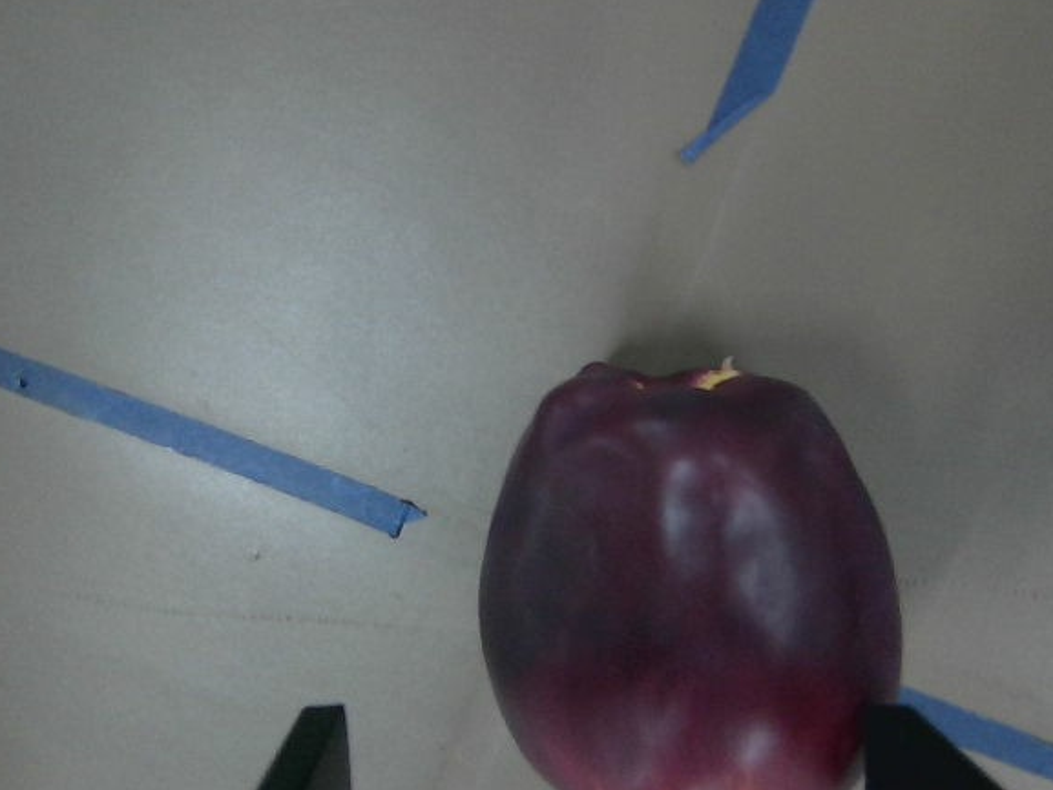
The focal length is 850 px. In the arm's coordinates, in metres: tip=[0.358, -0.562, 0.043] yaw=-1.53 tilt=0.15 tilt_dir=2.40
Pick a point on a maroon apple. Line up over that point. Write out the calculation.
Maroon apple: at (688, 599)
Where the gripper would land: (600, 719)
Offset right in the picture ≈ 0.014 m
Offset up in the picture ≈ 0.032 m
Picture right, in the arm's axes = (cos(yaw), sin(yaw)) = (cos(-1.53), sin(-1.53)) = (0.041, -0.999)
Picture up, in the arm's axes = (-sin(yaw), cos(yaw)) = (0.999, 0.041)
Move = offset right × picture right + offset up × picture up = 0.014 × (0.041, -0.999) + 0.032 × (0.999, 0.041) = (0.033, -0.013) m
Goal = tip + move = (0.358, -0.562) + (0.033, -0.013) = (0.391, -0.575) m
Distance to move = √(0.033² + (-0.013)²) = 0.035 m
Lined up before the move (within 0.02 m)? 0.035 ≥ 0.02, so no
